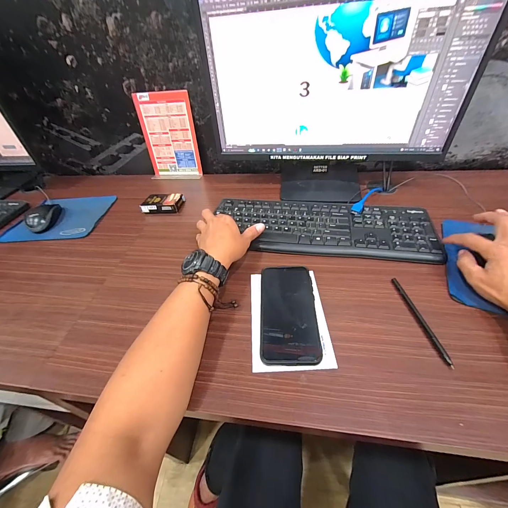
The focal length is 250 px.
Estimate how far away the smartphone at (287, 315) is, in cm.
36.5
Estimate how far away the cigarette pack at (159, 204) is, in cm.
60.8
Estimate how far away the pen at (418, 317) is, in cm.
34.6
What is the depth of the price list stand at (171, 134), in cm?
68.2
